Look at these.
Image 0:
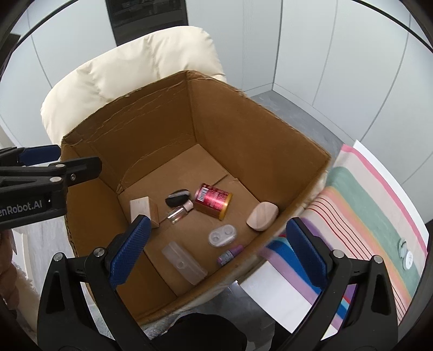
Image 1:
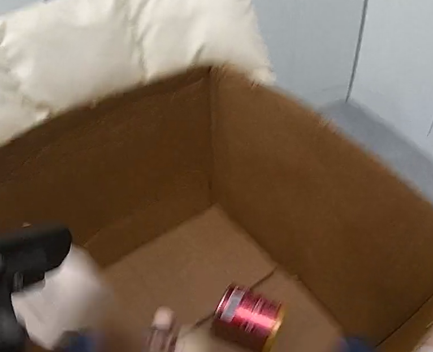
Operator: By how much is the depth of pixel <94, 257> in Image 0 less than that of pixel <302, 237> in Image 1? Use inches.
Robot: 11.3 in
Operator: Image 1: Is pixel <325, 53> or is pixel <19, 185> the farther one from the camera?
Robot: pixel <325, 53>
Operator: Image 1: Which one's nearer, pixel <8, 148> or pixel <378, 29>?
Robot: pixel <8, 148>
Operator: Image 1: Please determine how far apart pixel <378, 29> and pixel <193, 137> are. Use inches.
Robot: 46.7 in
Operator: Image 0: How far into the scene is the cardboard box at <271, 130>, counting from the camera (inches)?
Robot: 8.4 in
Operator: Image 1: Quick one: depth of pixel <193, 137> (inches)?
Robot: 15.4 in
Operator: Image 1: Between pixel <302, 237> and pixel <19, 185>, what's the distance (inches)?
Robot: 11.1 in
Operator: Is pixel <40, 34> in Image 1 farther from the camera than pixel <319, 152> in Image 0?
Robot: yes
